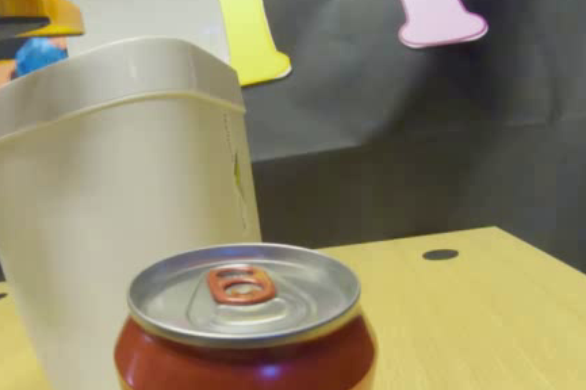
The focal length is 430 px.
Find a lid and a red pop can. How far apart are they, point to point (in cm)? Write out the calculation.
Lid: pixel (244, 295), depth ≈ 9.6 cm
Red pop can: pixel (244, 350), depth ≈ 8.3 cm
Gap in the image plane ≈ 1.1 cm
Depth gap = 9.6 - 8.3 = 1.3 cm
Distance = √(gap in the image plane² + depth gap²) = √(1.1² + 1.3²) = 1.7 cm
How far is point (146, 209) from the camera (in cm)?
27.7
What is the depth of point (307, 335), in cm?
8.4
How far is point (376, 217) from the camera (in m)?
0.778
